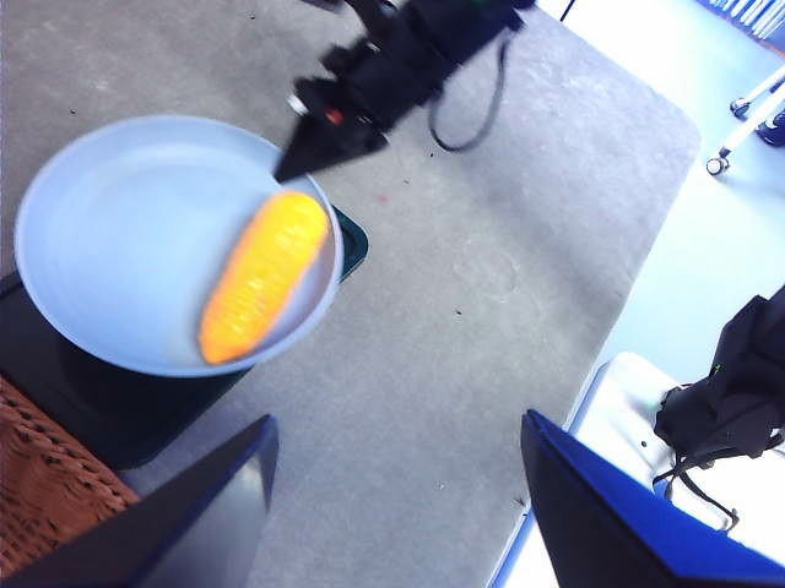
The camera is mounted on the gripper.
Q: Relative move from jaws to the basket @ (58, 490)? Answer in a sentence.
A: The fingertips need to go 188 mm left, 136 mm down and 142 mm forward.
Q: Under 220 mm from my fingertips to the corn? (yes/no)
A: no
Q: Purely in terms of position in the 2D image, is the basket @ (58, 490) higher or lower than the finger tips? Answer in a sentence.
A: In the 2D image, the basket @ (58, 490) appears lower than the finger tips.
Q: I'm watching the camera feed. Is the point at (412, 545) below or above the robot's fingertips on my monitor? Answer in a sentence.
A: In the frame, the point at (412, 545) is below the robot's fingertips.
